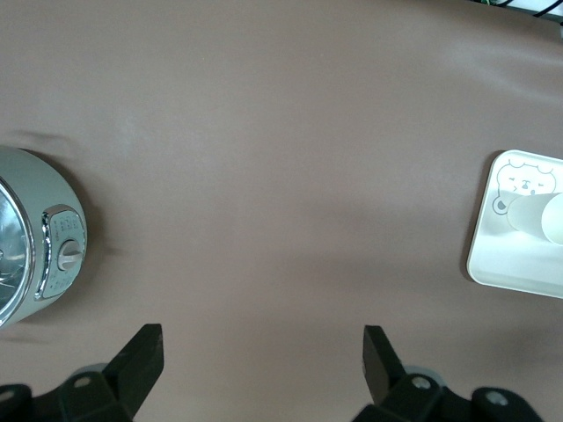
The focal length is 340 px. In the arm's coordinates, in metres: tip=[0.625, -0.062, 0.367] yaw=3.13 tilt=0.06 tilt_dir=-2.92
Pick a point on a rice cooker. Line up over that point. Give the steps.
Rice cooker: pixel (35, 255)
Going straight down, the gripper lands at: (263, 237)
Error right in the picture ≈ -0.265 m
Error up in the picture ≈ 0.003 m
Picture right, in the arm's axes = (cos(yaw), sin(yaw)) = (cos(3.13), sin(3.13)) = (-1.000, 0.012)
Picture up, in the arm's axes = (-sin(yaw), cos(yaw)) = (-0.012, -1.000)
Move = error right · picture right + error up · picture up = -0.265 · (-1.000, 0.012) + 0.003 · (-0.012, -1.000) = (0.265, -0.006) m
New position = tip + move = (0.625, -0.062) + (0.265, -0.006) = (0.890, -0.068) m
Distance to move = √(0.265² + (-0.006)²) = 0.265 m
Lined up to begin with (within 0.02 m)? 0.265 ≥ 0.02, so no
